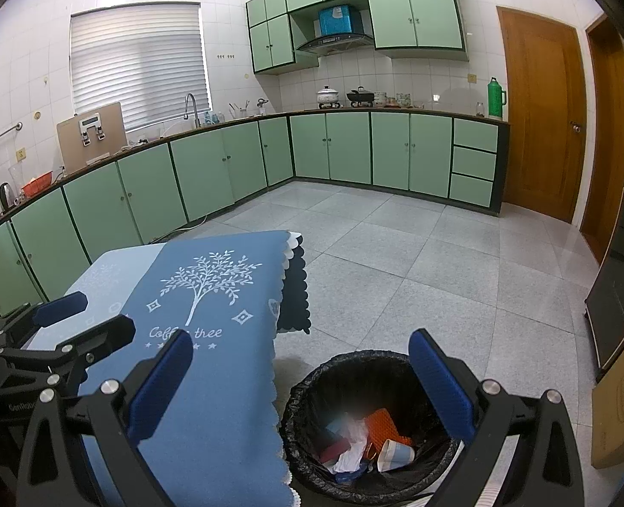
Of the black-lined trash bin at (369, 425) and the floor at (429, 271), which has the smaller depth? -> The black-lined trash bin, by the look of it.
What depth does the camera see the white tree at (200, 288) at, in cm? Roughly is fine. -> I'd estimate 44 cm.
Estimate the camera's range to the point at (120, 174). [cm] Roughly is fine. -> The point at (120, 174) sits about 137 cm away.
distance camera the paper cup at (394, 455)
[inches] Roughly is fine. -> Looks like 17 in.
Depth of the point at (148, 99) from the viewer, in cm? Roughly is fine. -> 172 cm or so.
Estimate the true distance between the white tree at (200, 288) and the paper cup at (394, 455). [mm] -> 551 mm
